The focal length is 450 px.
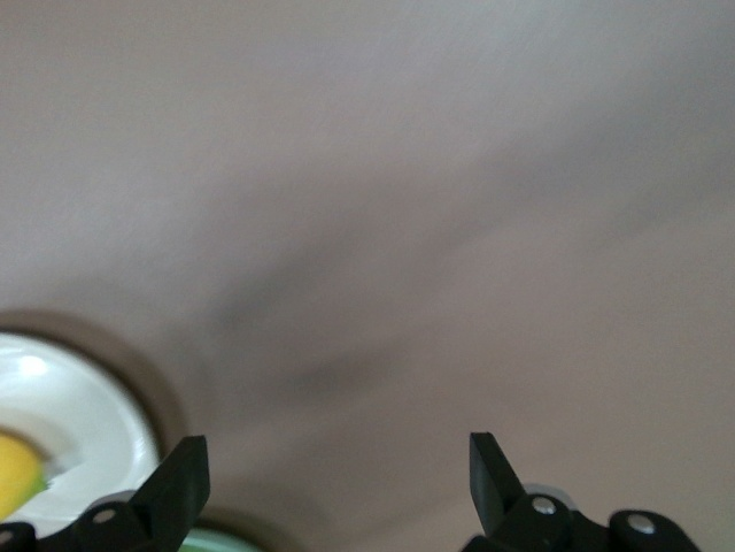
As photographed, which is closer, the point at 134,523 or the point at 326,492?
the point at 134,523

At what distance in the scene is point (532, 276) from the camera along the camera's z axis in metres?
0.287

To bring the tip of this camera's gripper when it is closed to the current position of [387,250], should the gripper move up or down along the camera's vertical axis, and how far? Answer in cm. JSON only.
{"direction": "up", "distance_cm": 7.7}

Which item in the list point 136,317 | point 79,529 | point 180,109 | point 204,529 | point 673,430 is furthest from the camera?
point 204,529

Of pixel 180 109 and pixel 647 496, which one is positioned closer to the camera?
pixel 180 109

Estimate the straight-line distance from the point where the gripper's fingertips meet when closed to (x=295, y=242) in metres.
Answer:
0.147

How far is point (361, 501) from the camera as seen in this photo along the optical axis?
0.356 m

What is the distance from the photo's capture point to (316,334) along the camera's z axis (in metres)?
0.303

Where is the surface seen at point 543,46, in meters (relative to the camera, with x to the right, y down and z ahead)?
(0.094, -0.126, 0.240)

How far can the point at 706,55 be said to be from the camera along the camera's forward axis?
24.1 cm

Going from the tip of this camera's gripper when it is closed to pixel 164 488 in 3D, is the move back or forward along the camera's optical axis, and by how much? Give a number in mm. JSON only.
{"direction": "back", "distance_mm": 47}

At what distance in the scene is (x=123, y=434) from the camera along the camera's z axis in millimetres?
320

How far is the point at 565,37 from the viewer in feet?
0.782

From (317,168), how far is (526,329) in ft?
0.570

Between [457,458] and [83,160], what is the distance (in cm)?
32.6

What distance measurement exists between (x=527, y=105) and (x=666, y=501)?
329 mm

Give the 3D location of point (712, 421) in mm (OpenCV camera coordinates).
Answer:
(252, 106, 324)

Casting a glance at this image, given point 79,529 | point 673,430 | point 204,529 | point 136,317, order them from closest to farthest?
point 79,529 → point 136,317 → point 673,430 → point 204,529

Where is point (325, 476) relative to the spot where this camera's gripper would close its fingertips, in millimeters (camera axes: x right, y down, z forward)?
(-24, 96, 183)

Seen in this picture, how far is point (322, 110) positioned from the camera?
0.829ft

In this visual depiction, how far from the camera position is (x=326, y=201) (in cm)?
27.1

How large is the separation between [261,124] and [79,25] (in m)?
0.108

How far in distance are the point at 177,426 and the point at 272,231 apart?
17.2 cm

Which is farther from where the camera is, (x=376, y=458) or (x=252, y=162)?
(x=376, y=458)

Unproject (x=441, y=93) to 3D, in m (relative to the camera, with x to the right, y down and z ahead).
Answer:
(0.040, -0.103, 0.249)

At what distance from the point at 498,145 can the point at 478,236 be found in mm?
55

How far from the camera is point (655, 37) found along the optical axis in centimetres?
23.8
